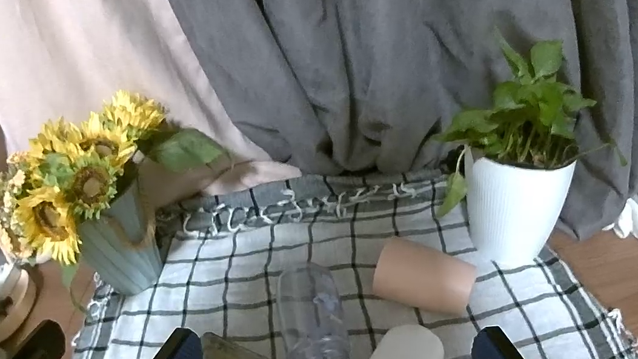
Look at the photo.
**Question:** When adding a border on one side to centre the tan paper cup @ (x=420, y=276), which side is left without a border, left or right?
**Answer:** left

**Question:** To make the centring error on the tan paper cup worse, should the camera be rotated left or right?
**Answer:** left

